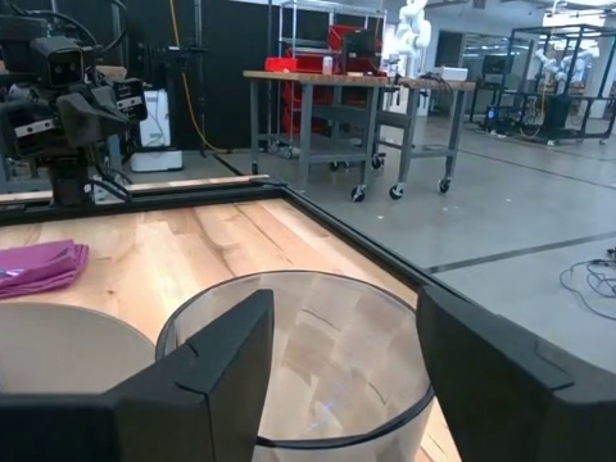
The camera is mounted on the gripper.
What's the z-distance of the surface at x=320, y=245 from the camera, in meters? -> 0.603 meters
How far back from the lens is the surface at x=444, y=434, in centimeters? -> 29.3 centimeters
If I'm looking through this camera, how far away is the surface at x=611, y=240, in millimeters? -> 2905 millimeters
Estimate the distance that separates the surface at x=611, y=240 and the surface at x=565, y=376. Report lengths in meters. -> 3.530 meters
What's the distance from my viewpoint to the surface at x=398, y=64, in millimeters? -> 3259 millimeters
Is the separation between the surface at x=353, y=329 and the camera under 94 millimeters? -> No
